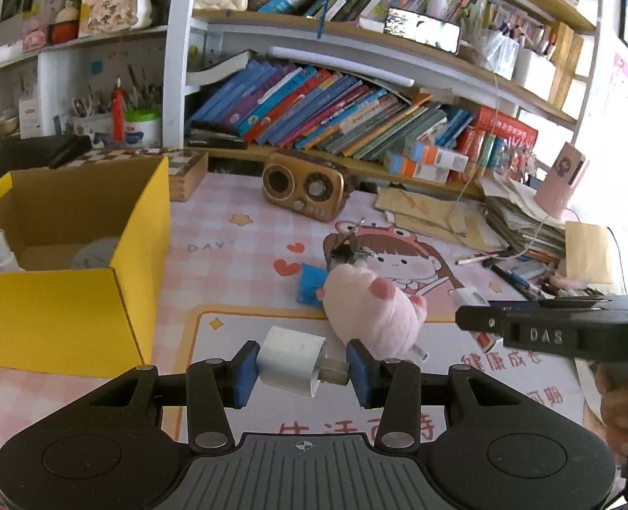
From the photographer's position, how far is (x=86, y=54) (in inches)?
24.02

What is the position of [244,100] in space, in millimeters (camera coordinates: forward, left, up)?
(604, 143, 327)

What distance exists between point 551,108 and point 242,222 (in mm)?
746

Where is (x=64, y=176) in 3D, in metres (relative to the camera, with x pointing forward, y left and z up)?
(0.287, 0.298, 0.099)

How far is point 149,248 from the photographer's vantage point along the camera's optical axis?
10.14 inches

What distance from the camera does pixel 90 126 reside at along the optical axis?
0.617 metres

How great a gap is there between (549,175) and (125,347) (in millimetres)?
771

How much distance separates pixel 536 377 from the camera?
0.954 feet

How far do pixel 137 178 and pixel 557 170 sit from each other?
0.750 metres

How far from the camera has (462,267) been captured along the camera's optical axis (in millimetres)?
461

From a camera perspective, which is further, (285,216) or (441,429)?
(285,216)

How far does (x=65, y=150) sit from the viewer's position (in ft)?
1.589

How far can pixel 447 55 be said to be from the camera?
19.41 inches

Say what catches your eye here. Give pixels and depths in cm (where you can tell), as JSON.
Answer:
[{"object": "pink plush", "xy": [369, 313], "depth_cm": 24.6}, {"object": "brown radio", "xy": [303, 192], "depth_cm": 47.9}, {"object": "blue block", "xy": [311, 283], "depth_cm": 33.0}, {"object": "small white spray bottle", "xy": [3, 251]}, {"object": "yellow box", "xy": [71, 313], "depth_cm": 16.5}, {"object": "white charger", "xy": [292, 366], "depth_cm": 12.8}]

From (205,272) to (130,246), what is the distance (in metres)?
0.154

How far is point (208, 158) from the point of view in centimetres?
63.4

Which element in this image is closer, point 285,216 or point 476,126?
point 285,216

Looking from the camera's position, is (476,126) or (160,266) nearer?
(160,266)
